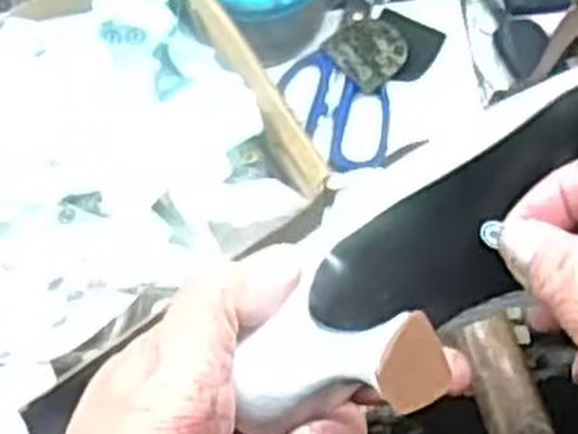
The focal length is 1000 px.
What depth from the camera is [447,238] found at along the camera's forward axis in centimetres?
36.6

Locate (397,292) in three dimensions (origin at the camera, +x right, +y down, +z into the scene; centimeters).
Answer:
(3.8, 2.6, 35.9)

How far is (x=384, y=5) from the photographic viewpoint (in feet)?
2.26

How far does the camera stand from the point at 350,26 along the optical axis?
26.24 inches

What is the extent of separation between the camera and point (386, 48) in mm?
659

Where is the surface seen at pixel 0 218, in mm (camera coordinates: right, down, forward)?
(-150, 1, 516)

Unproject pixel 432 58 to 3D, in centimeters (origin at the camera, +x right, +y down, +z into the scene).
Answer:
(9.8, -10.8, 68.3)

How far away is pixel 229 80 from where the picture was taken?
23.12 inches

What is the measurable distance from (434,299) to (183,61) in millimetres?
273

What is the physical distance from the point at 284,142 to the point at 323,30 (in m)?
0.16

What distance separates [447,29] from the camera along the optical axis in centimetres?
68.7

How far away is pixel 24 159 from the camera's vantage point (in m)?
0.54

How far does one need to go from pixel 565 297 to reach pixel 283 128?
26.1 cm

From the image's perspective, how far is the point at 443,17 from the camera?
690mm

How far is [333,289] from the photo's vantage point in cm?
34.9
